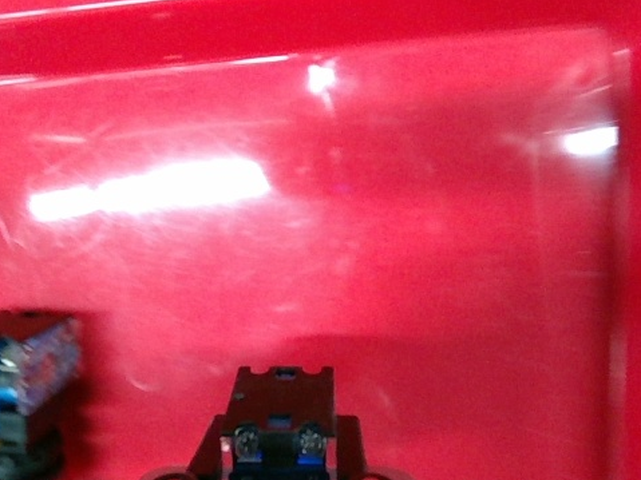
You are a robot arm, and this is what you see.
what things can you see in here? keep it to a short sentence a glossy red surface with light reflections, a dark gripper part, and a blurry dark object with a colourful side.
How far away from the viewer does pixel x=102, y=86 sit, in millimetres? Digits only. 182
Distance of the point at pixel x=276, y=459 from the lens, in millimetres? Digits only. 121
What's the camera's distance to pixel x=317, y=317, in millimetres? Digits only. 188
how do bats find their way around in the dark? many bats make high-pitched calls and listen for the echoes.
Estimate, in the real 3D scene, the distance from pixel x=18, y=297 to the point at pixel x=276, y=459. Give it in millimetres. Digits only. 132
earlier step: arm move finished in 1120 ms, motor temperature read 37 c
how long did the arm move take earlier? 1120 ms
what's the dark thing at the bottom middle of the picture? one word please gripper
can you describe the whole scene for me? the view is mostly a shiny, scuffed red surface with bright light glaring off it. dark mechanical parts poke in along the bottom, and a blurry object with a multicoloured side sits at the left edge.
